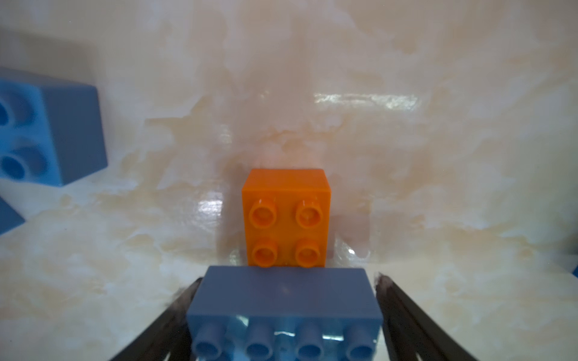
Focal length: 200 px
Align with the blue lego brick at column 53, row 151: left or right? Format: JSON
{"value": "left"}

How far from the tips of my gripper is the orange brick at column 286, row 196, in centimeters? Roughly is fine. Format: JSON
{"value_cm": 5}

